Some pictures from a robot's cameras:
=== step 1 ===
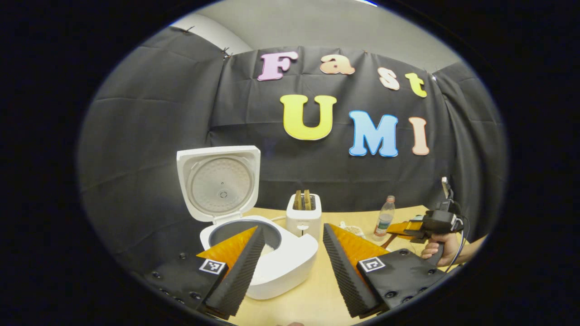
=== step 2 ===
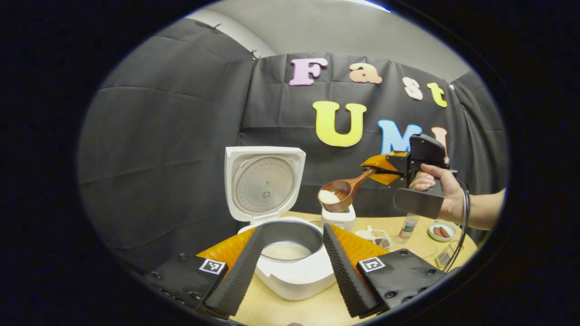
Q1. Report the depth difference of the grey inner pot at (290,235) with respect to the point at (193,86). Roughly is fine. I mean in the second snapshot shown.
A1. -4in

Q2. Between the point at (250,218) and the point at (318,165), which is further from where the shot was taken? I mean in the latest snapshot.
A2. the point at (318,165)

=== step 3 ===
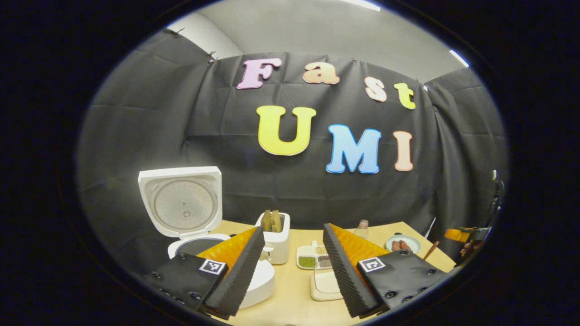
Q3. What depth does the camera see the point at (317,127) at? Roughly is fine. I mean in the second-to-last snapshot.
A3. 36in

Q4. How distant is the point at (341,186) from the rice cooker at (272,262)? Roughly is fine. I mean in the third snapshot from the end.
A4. 29in

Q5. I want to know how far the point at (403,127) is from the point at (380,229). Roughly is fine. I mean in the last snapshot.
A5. 31in

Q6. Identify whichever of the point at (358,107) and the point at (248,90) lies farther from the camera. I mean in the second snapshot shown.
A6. the point at (248,90)

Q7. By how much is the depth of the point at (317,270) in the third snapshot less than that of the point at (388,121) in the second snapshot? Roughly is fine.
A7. 14in

